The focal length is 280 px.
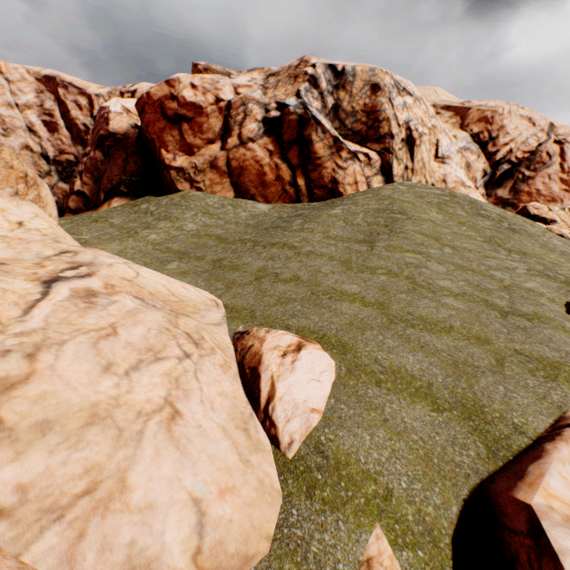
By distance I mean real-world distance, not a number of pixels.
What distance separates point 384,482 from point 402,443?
0.95 meters

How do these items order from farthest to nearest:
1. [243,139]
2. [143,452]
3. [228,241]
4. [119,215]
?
[243,139] > [119,215] > [228,241] > [143,452]

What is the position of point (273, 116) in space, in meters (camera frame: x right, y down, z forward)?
(-1.02, -15.49, 26.16)

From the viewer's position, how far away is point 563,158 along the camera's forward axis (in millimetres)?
42219

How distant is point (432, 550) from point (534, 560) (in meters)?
1.21

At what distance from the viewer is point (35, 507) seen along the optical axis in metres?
3.80

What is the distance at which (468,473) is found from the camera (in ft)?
17.1

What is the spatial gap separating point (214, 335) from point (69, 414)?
431cm

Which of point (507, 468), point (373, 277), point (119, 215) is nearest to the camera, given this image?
point (507, 468)

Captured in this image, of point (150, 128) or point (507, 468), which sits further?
point (150, 128)

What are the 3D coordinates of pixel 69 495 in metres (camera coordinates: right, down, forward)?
(-2.96, 2.89, 3.92)

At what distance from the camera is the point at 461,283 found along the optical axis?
12242mm

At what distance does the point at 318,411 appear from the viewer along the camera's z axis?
607 cm

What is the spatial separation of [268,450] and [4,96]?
64.5 meters

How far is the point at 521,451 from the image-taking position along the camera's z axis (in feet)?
18.1

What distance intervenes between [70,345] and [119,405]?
182 centimetres

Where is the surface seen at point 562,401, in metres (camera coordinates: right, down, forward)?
(6.53, 2.74, 6.71)

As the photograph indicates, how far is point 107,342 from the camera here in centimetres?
603

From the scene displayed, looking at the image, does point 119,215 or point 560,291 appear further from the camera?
point 119,215

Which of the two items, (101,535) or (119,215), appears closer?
(101,535)

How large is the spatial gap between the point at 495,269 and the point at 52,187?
56167mm

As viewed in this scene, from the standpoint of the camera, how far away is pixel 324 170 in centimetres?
2683

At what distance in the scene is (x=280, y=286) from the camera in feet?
39.3
